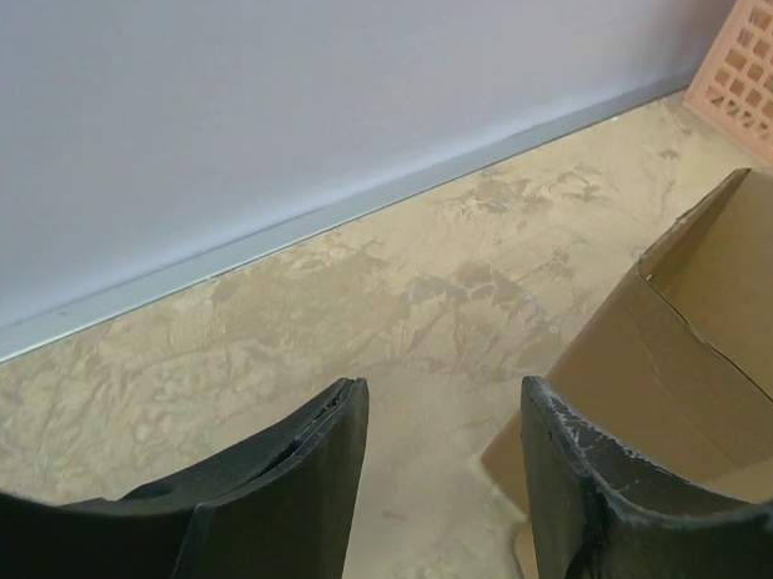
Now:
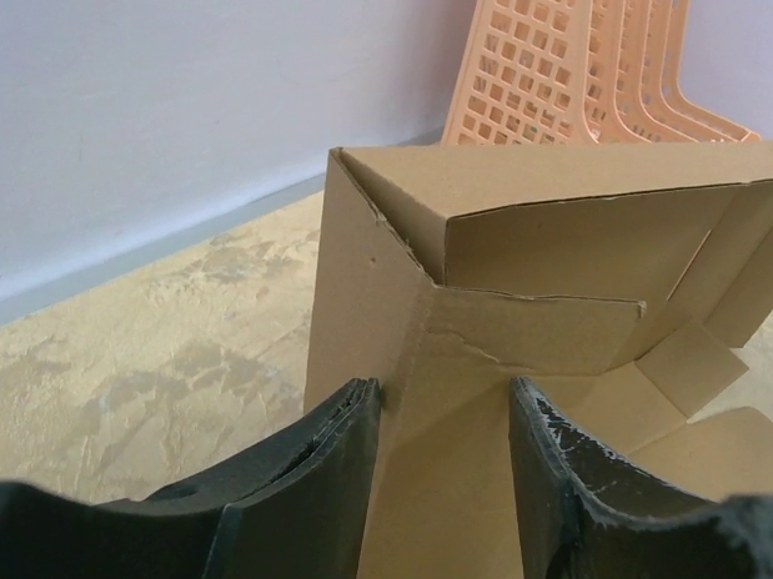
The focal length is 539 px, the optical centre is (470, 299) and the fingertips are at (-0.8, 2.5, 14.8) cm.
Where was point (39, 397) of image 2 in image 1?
[371, 284]
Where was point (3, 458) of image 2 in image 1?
[354, 324]
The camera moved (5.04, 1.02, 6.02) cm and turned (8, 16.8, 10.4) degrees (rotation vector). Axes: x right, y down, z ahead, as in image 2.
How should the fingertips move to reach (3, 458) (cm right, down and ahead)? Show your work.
Same point in image 1: (354, 324)
Lens distortion: small
With the camera's turn undone = (354, 324) rotated by (-8, -16.8, -10.4) degrees = (183, 447)
Shift in x = 183 - 3 = 180 px
Pixels from centre = 183 - 470 = -287 px
Depth = (focal length · move right - pixels from centre · move ahead) / shift = (539 · 5.04 - (-287) · 6.02) / 180 = (2716.56 - (-1727.74)) / 180 = 4444.3 / 180 = 24.7 cm
Right of the camera ≈ -21.7 cm
Down from the camera ≈ 7.4 cm
From the fingertips = (right, down, depth) - fingertips = (-21.7, 7.4, 24.7) - (-0.8, 2.5, 14.8) = (-20.9, 4.9, 9.9) cm
Between the fingers? no
